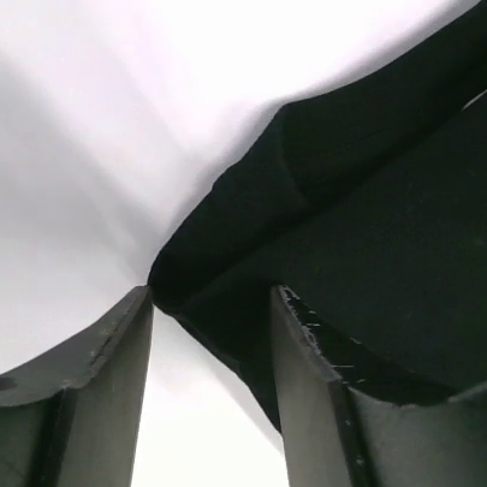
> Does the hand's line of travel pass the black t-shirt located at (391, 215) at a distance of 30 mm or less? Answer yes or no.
No.
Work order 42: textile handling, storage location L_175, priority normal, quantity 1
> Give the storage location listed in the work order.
L_175
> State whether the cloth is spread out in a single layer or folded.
The cloth is folded over on itself.
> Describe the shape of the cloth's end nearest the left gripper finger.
A pointed corner
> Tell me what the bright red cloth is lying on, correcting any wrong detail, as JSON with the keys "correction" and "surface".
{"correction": "the cloth is black, not bright red", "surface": "a plain white surface"}
